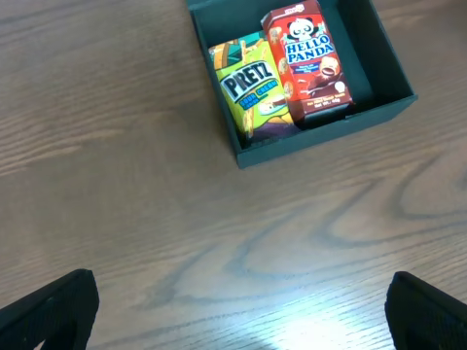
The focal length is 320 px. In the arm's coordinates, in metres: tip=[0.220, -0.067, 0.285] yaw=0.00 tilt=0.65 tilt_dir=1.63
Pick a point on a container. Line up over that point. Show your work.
Container: pixel (314, 131)
Where the gripper would land: (247, 250)
Offset right in the image ~ 0.070 m
Offset up in the image ~ 0.126 m
Image right, in the arm's axes = (cos(yaw), sin(yaw)) = (cos(0.00), sin(0.00)) = (1.000, 0.000)
Image up, in the arm's axes = (-sin(yaw), cos(yaw)) = (0.000, 1.000)
Move = offset right * image right + offset up * image up = 0.070 * (1.000, 0.000) + 0.126 * (0.000, 1.000) = (0.070, 0.126) m
Target = tip + move = (0.220, -0.067) + (0.070, 0.126) = (0.290, 0.059) m
Length of the move = sqrt(0.070**2 + 0.126**2) = 0.144 m
Lined up to begin with (within 0.02 m)? 0.144 >= 0.02, so no
